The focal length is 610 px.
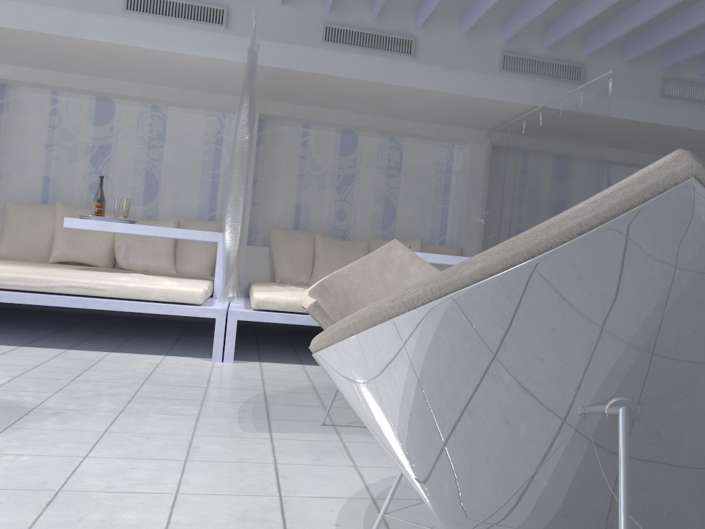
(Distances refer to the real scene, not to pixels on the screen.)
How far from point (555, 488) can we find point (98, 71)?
5167 millimetres

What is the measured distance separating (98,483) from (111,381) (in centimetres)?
122

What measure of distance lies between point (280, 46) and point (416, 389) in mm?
4083

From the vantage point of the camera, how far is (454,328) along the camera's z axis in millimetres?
756

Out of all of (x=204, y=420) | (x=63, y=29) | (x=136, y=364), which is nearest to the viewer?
(x=204, y=420)

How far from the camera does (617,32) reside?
445 centimetres

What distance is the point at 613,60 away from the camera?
194 inches

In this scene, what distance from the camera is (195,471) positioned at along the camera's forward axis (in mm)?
1691

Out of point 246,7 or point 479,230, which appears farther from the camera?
point 479,230

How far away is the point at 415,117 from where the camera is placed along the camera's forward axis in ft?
18.2

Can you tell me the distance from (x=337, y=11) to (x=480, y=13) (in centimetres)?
105

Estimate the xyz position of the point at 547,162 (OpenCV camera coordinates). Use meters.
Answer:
(1.47, -0.77, 4.59)

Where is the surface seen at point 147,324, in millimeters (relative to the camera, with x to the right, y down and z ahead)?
(-1617, 470, 4819)

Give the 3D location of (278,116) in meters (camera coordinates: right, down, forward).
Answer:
(-0.66, -1.33, 5.48)

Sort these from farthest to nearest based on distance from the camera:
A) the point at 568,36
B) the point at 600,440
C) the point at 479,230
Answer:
the point at 479,230 → the point at 568,36 → the point at 600,440

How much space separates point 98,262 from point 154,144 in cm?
119

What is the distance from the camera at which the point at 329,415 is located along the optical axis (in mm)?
2462

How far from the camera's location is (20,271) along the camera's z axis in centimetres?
353

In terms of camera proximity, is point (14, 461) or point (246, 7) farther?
point (246, 7)

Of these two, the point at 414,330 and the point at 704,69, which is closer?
the point at 414,330

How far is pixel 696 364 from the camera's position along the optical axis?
70 cm

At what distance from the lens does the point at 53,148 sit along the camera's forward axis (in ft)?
17.5

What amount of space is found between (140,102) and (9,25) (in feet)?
4.53
